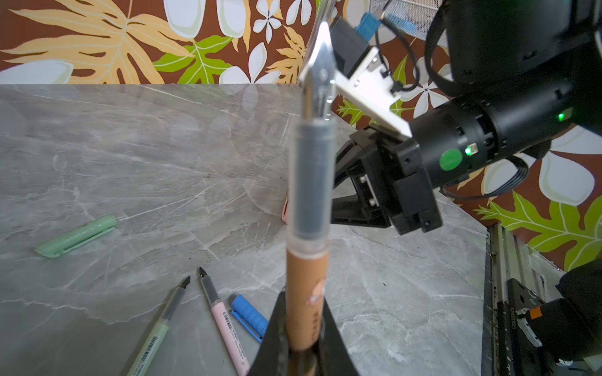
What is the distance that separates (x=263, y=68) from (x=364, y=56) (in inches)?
22.42

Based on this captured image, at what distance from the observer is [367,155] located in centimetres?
15.6

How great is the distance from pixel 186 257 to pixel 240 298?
0.076 meters

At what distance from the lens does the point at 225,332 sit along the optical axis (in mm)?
196

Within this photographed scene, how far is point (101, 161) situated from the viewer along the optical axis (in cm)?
28.0

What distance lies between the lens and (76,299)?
182mm

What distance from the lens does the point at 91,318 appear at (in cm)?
17.7

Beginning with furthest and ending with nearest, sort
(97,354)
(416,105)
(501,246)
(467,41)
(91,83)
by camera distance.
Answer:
(416,105) > (501,246) > (91,83) > (97,354) > (467,41)

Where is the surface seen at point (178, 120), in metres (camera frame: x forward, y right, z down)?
(0.393, -0.225, -0.113)

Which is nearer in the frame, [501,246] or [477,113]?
[477,113]

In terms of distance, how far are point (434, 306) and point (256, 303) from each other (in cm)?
26.0

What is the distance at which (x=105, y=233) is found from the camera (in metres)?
0.223

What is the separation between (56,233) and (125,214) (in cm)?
5.4

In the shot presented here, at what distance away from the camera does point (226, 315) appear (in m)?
0.204

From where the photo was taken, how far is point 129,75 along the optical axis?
1.366ft

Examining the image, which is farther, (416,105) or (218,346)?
(416,105)

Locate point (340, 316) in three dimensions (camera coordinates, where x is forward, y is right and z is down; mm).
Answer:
(251, 48, 146)

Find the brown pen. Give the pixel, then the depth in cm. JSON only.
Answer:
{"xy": [306, 302], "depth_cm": 5.9}
